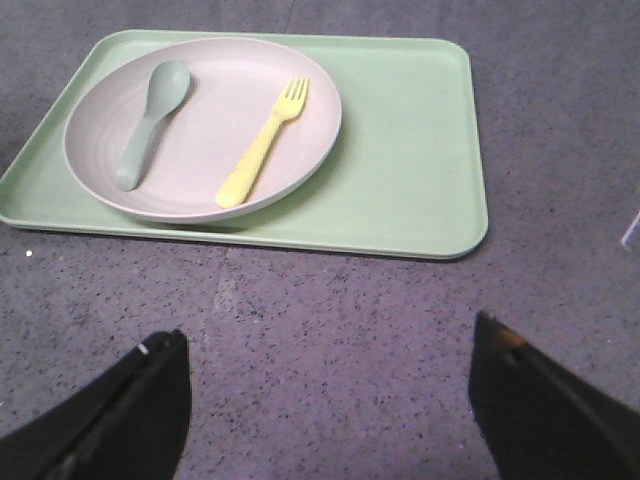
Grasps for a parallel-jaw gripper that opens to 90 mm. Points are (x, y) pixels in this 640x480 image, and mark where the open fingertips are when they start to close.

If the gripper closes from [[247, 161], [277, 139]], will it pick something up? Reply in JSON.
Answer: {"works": false, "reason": "too_narrow"}

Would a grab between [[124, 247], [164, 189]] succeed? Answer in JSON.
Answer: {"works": true}

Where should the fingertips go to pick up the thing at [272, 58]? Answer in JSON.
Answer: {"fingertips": [[248, 136], [287, 139]]}

